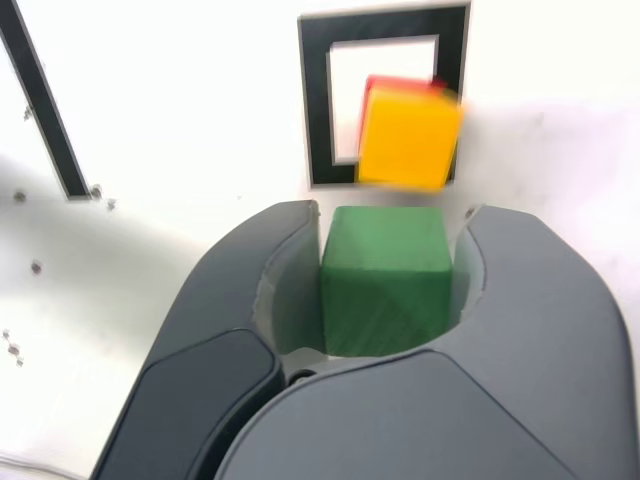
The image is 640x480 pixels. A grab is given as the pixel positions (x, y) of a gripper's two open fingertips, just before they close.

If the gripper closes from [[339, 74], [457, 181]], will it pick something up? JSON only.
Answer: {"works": true}

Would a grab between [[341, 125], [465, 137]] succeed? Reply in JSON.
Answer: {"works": true}

